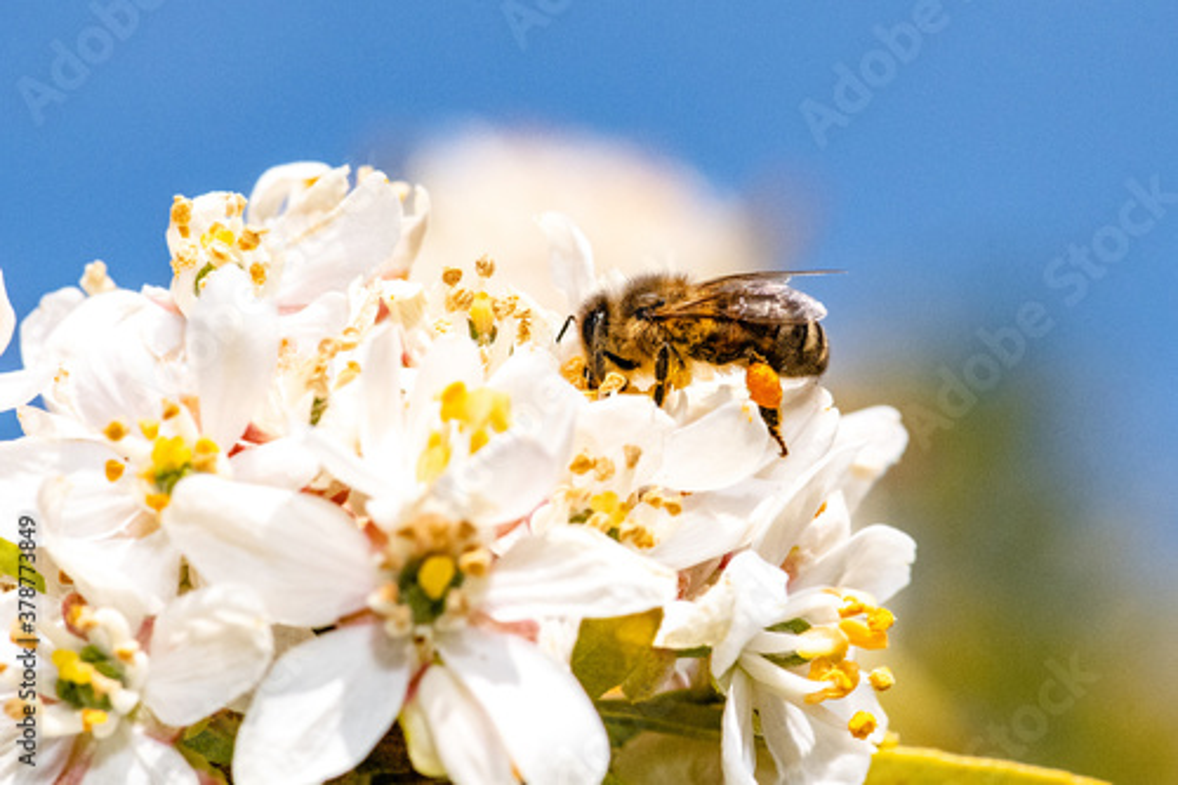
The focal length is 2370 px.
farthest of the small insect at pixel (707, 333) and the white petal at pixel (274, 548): the small insect
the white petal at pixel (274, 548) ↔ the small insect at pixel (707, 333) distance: 3.9 centimetres
